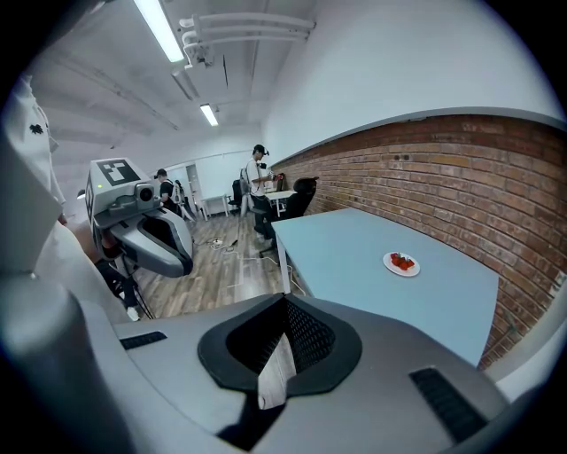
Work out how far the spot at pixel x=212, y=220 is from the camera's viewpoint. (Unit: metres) 3.78
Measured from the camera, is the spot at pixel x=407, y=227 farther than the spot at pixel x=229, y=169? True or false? false
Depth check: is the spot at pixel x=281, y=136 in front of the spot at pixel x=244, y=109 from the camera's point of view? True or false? true
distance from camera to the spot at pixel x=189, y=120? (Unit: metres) 2.57
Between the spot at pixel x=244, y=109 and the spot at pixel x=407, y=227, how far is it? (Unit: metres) 3.90
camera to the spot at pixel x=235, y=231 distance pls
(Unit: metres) 2.74
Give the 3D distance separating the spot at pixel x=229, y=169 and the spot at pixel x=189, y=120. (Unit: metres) 1.87
